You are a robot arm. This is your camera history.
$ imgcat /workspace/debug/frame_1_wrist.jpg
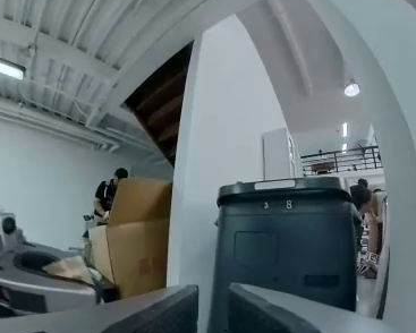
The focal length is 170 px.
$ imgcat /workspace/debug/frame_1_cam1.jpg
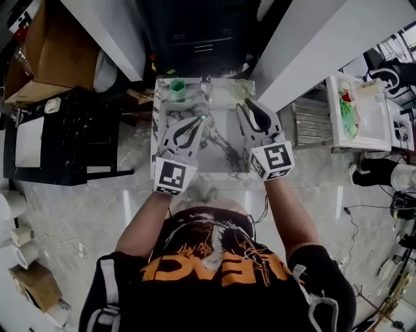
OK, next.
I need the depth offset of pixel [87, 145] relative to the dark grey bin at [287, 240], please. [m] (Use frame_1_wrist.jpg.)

2.48

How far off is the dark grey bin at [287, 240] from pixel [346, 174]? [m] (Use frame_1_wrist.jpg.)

5.32

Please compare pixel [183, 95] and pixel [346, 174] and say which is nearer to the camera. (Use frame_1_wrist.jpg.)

pixel [183, 95]

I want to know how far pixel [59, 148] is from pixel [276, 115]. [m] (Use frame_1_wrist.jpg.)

3.68

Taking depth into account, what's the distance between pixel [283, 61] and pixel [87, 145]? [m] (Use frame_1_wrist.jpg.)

4.94

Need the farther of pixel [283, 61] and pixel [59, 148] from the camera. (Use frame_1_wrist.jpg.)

pixel [283, 61]

